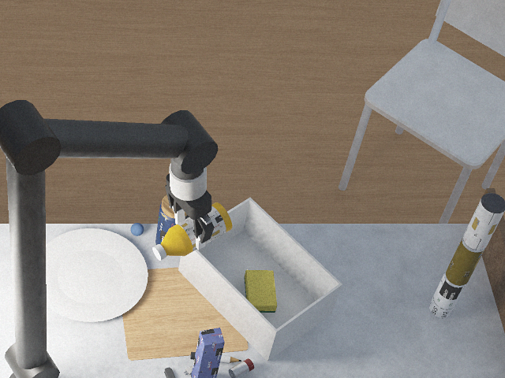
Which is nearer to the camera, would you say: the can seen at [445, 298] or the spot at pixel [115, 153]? spot at pixel [115, 153]
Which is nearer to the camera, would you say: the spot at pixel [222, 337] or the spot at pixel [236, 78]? spot at pixel [222, 337]
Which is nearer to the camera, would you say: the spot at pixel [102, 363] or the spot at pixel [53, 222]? spot at pixel [102, 363]
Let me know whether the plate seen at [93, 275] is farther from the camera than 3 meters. No
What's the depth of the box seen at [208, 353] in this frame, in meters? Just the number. 2.19
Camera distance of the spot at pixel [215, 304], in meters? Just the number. 2.42
